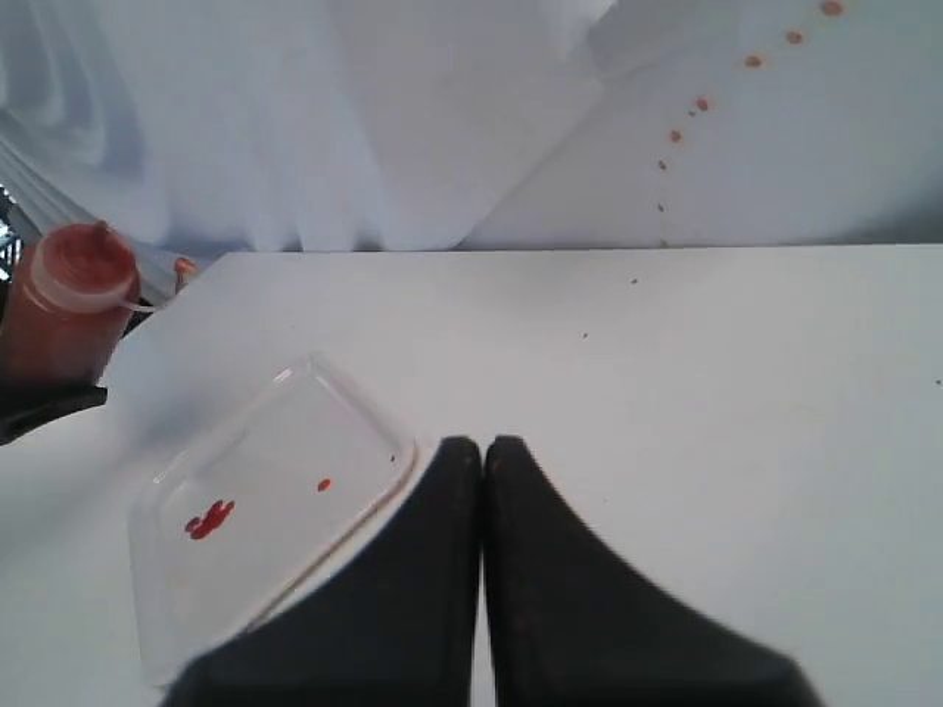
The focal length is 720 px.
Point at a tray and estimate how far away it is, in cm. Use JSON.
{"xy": [363, 516], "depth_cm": 43.3}
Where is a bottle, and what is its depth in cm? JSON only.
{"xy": [65, 311], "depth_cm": 48.7}
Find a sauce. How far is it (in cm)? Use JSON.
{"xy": [207, 519], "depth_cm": 53.2}
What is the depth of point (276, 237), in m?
0.987
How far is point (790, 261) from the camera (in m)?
0.415
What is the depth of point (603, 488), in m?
0.354
